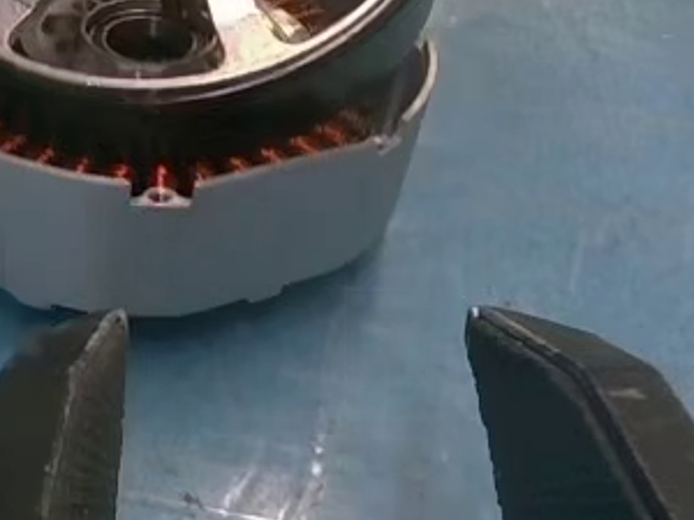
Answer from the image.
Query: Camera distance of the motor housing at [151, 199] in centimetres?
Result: ~11.6 centimetres.
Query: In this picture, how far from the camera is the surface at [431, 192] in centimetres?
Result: ~17.6 centimetres.
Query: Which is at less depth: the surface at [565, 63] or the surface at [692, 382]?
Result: The surface at [692, 382].
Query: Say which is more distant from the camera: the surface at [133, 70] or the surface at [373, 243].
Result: The surface at [373, 243].
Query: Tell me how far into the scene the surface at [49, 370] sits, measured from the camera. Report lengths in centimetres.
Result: ~8.8 centimetres.
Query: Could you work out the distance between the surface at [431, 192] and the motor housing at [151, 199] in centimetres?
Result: ~7.3 centimetres.
